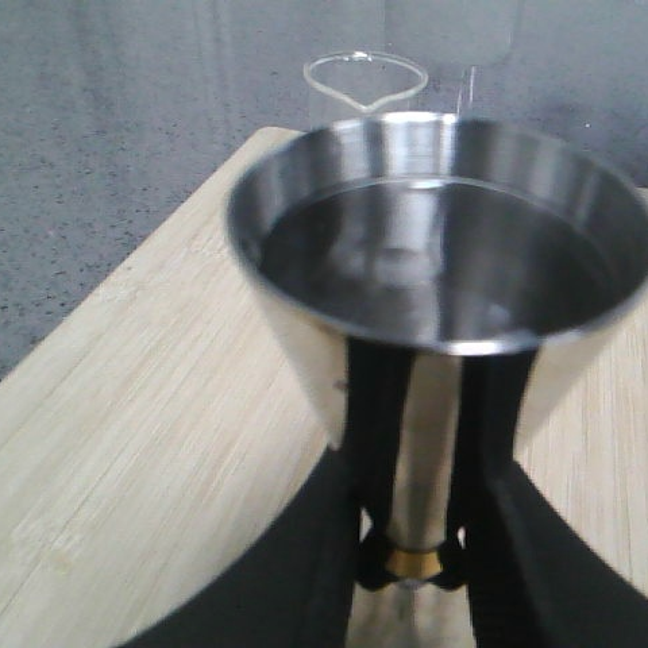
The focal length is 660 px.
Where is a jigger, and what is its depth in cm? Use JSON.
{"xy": [443, 263], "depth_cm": 9.4}
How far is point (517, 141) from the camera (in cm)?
8.8
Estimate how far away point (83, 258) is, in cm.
28.5
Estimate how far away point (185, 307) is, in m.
0.238
